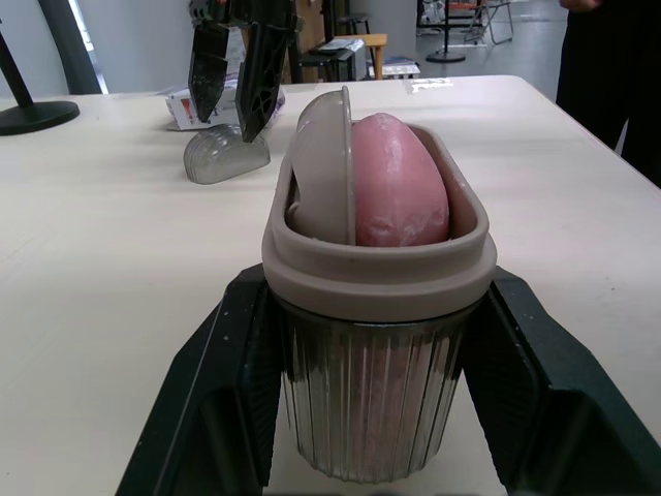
Q: Work out how far point (184, 354) is from the camera's viewpoint. (in m) Answer in JSON.
A: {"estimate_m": 0.062}
Q: Estimate the distance between the camera and point (438, 404). (in m) Answer in JSON.
A: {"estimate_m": 0.084}
Q: Can you tell how far point (270, 457) is from the camera (m)? Answer in JSON.
A: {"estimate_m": 0.074}
Q: Give me the range from the camera to point (496, 330). (in m) Answer in JSON.
A: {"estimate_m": 0.069}
Q: Give the depth of point (389, 185) relative to the camera. (in m) Answer in JSON.
A: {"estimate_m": 0.069}
Q: I need to know which of point (206, 23) and point (82, 116) is farther from the camera. Answer in JSON.
A: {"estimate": "point (82, 116)"}
Q: What's the length of the vector from point (206, 23) to point (496, 330) (m)? Answer in JSON.
A: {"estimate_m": 0.280}
